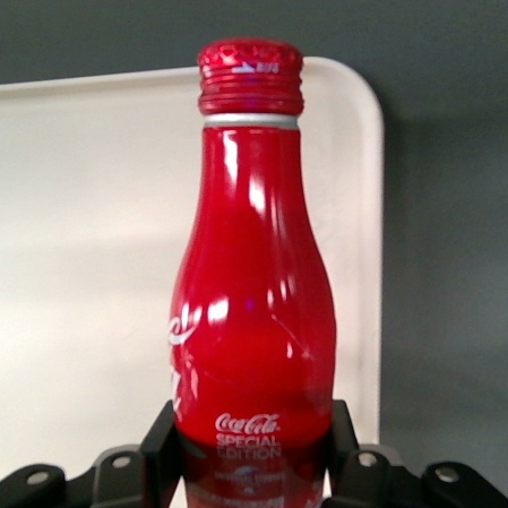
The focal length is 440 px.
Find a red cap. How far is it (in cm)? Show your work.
Location: (251, 74)
Opposite edges: (201, 76), (299, 76)
Size in pixels = 299 - 201 = 98 px
True size ≈ 2.5 cm
Distance = focal length * true size / size in pixels = 440 * 2.5 / 98 = 11.2 cm
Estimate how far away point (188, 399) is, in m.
0.12
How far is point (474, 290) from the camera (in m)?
0.22
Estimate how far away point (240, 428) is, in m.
0.12
